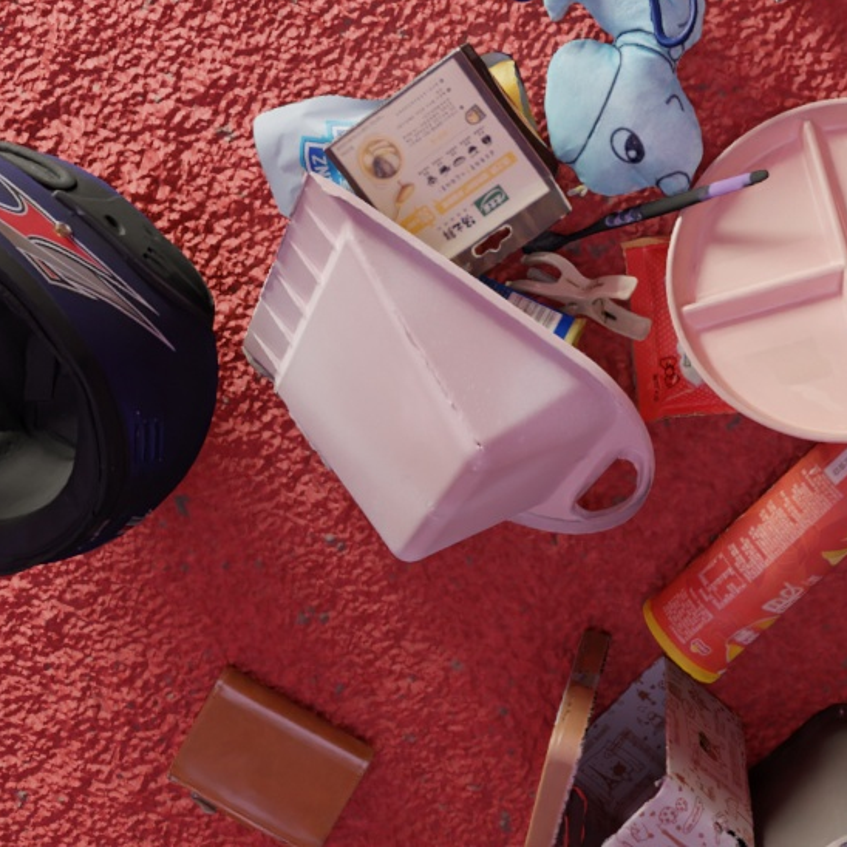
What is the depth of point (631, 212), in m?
0.927
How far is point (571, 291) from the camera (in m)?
0.932
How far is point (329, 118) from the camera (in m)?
0.946
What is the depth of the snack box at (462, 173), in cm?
91.6
